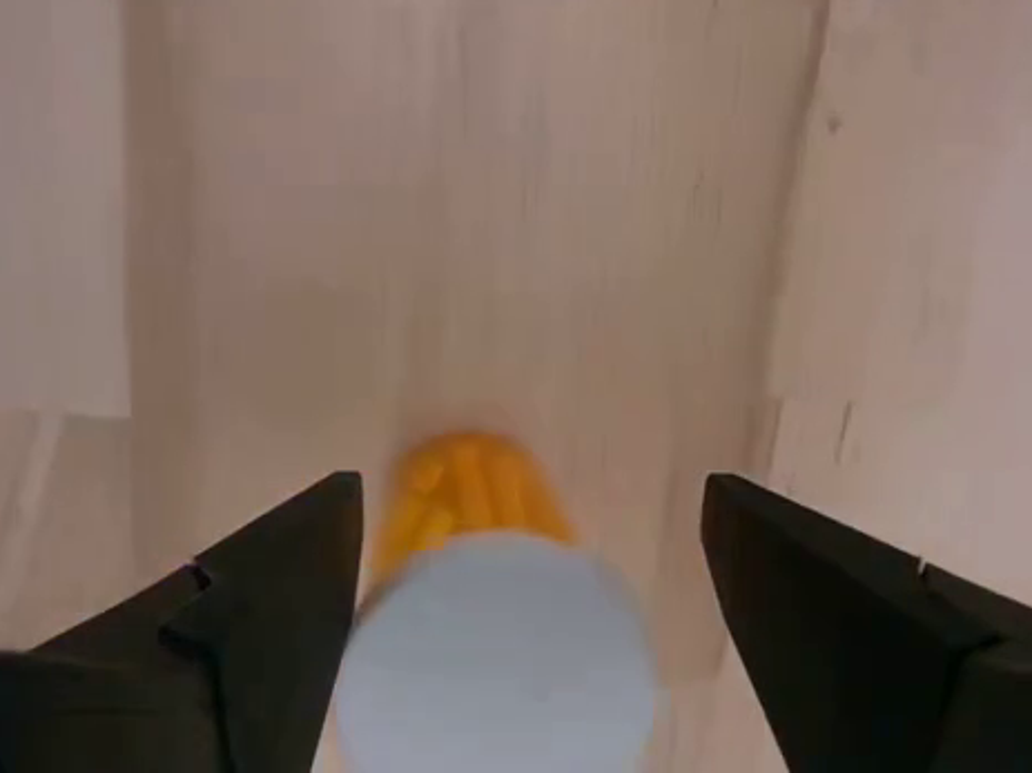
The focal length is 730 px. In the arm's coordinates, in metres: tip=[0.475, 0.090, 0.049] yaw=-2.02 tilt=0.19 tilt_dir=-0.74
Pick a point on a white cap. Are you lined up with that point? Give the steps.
White cap: at (502, 638)
Going straight down, the gripper lands at: (543, 498)
Error right in the image ≈ -0.009 m
Error up in the image ≈ -0.009 m
Image right, in the arm's axes = (cos(yaw), sin(yaw)) = (cos(-2.02), sin(-2.02)) = (-0.434, -0.901)
Image up, in the arm's axes = (-sin(yaw), cos(yaw)) = (0.901, -0.434)
Move = error right × image right + error up × image up = -0.009 × (-0.434, -0.901) + (-0.009) × (0.901, -0.434) = (-0.004, 0.012) m
New position = tip + move = (0.475, 0.090) + (-0.004, 0.012) = (0.471, 0.102) m
Distance to move = √((-0.004)² + 0.012²) = 0.013 m
Lined up (within 0.02 m)? 0.013 < 0.02, so yes
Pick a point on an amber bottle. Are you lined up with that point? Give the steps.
Amber bottle: at (478, 488)
Going straight down, the gripper lands at: (543, 498)
Error right in the image ≈ -0.009 m
Error up in the image ≈ -0.007 m
Image right, in the arm's axes = (cos(yaw), sin(yaw)) = (cos(-2.02), sin(-2.02)) = (-0.434, -0.901)
Image up, in the arm's axes = (-sin(yaw), cos(yaw)) = (0.901, -0.434)
Move = error right × image right + error up × image up = -0.009 × (-0.434, -0.901) + (-0.007) × (0.901, -0.434) = (-0.002, 0.011) m
New position = tip + move = (0.475, 0.090) + (-0.002, 0.011) = (0.473, 0.101) m
Distance to move = √((-0.002)² + 0.011²) = 0.011 m
Lined up (within 0.02 m)? 0.011 < 0.02, so yes
